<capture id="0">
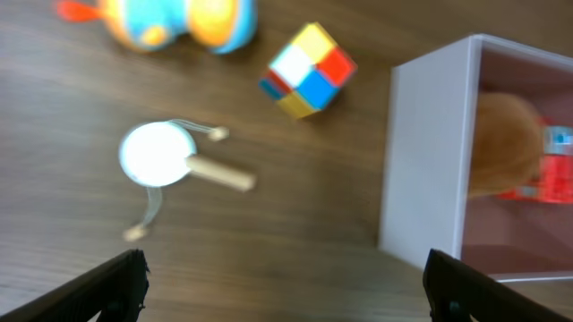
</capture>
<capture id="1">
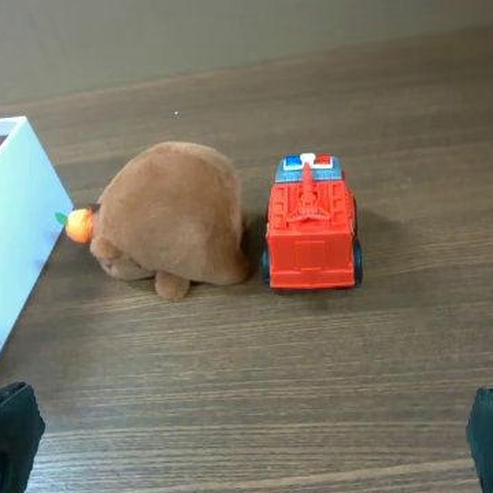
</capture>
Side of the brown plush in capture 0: right.
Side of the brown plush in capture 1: left.
